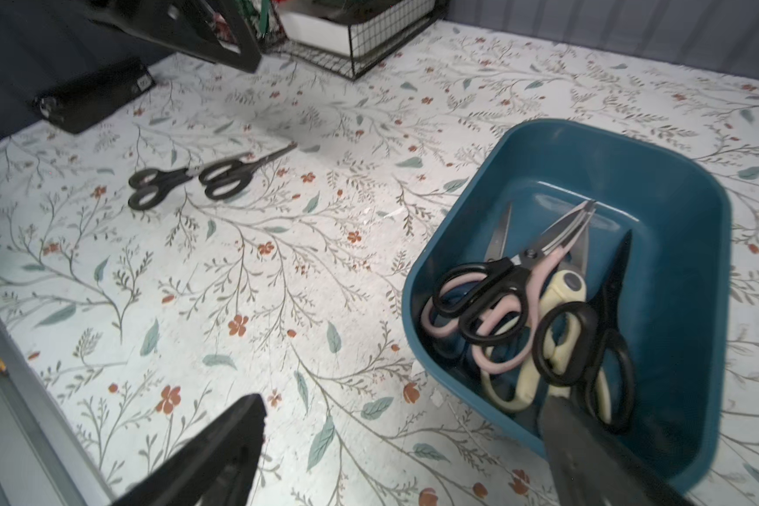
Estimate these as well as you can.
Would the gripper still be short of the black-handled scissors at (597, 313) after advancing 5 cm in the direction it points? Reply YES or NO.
YES
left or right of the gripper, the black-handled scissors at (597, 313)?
right
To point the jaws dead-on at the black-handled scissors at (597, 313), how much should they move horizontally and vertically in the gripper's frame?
right 14.1 cm / down 5.2 cm
